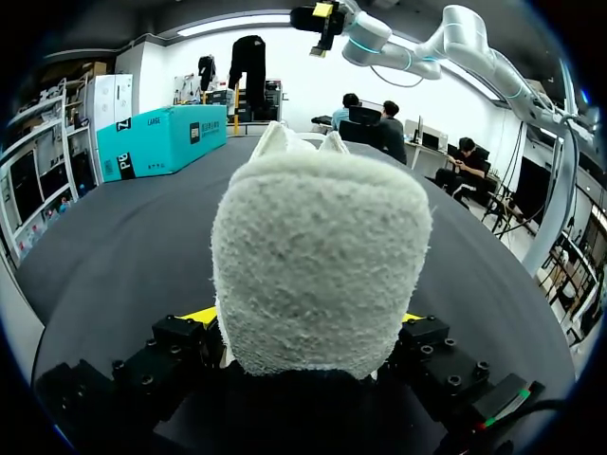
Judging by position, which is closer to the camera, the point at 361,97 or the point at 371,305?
the point at 371,305

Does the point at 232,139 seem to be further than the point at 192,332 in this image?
Yes

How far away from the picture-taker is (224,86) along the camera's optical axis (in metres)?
2.355

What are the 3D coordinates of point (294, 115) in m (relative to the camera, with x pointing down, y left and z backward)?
(-1.804, 0.112, -2.709)

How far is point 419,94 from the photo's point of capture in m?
2.410

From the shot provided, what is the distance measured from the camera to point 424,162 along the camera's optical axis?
3003mm

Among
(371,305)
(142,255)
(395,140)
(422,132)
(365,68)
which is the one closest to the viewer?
(371,305)

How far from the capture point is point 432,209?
12.45 inches

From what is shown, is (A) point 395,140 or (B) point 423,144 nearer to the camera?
(A) point 395,140

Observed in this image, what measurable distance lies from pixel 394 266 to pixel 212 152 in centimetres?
63.8

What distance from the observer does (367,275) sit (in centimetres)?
4.5

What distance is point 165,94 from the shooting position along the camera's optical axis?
2.254m

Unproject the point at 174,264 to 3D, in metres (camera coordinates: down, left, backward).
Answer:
(0.030, 0.118, -0.156)

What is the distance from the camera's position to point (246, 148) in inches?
23.78

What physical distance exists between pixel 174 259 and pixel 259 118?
2719 mm

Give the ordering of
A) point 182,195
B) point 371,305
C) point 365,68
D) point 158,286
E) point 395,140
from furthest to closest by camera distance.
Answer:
point 365,68 > point 395,140 > point 182,195 > point 158,286 > point 371,305

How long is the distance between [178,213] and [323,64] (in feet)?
10.795

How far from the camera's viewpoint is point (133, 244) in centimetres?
17.0

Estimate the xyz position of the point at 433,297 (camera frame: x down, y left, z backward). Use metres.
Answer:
(0.059, -0.121, -0.148)

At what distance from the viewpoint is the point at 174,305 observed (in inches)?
4.80

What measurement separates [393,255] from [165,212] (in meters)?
0.282

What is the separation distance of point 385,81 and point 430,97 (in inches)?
36.70

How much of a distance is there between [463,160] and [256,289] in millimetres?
3175
